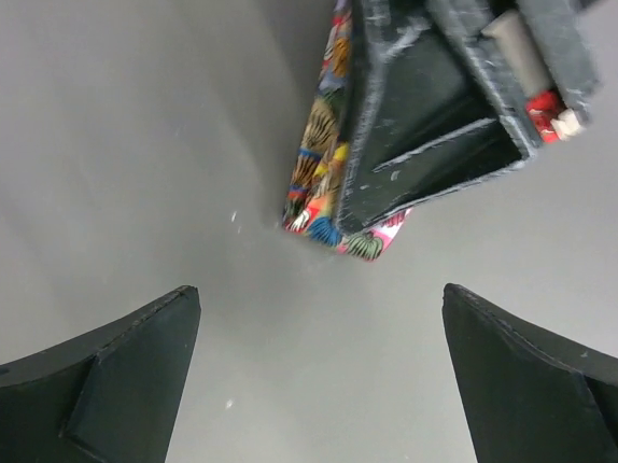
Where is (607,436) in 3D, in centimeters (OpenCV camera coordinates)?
(4.5, 3.1, 6.1)

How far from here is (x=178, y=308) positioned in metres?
0.130

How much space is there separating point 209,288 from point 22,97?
11.1 cm

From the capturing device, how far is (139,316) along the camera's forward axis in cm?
11.5

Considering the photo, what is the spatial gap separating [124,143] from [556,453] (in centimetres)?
18.6

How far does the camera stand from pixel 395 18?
0.385 feet

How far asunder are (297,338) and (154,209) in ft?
0.310

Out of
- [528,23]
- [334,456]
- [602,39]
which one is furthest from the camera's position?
[602,39]

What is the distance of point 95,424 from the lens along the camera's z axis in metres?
0.083

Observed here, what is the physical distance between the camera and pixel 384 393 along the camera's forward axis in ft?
0.763

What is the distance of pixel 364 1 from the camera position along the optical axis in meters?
0.112

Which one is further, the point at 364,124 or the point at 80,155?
the point at 80,155

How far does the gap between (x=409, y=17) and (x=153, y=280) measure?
15.0cm

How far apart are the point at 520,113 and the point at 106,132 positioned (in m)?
0.163

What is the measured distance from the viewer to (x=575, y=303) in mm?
267

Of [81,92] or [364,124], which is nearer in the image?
[364,124]

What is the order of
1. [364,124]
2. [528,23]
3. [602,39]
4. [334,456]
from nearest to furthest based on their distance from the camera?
[528,23], [364,124], [334,456], [602,39]

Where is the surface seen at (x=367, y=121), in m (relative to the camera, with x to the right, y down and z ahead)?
(0.020, -0.038, 0.144)

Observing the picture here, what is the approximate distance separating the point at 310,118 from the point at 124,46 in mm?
86

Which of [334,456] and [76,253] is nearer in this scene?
[76,253]

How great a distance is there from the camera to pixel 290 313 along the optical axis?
0.213m

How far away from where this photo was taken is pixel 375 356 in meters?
0.229

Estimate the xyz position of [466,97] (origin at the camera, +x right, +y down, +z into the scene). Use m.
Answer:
(0.053, -0.045, 0.142)
